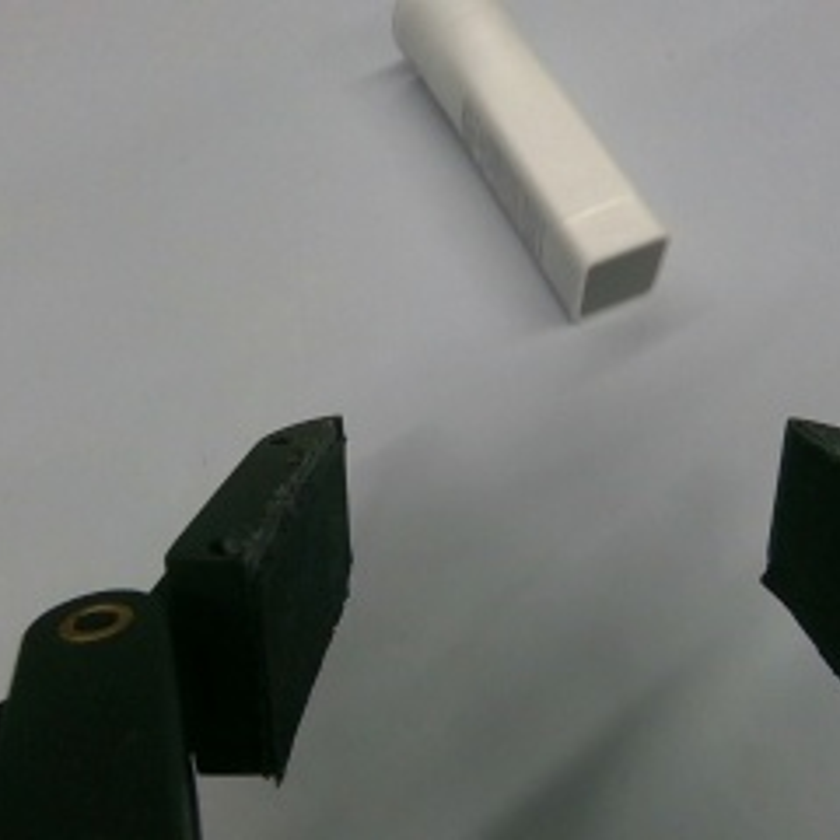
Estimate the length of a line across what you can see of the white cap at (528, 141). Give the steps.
Actual size ≈ 2.5 cm
Edges: (480, 172), (574, 112)
Size in pixels = √((574 - 480)² + (172 - 112)²) = 112 px
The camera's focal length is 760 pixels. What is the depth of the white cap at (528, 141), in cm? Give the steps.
Depth = focal length × actual size / size in pixels = 760 × 2.5 / 112 = 17.0 cm
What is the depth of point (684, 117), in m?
0.189
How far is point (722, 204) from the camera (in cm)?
17.5
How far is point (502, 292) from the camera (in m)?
0.164
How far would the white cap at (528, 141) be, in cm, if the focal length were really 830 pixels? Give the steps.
Depth = focal length × actual size / size in pixels = 830 × 2.5 / 112 = 18.5 cm
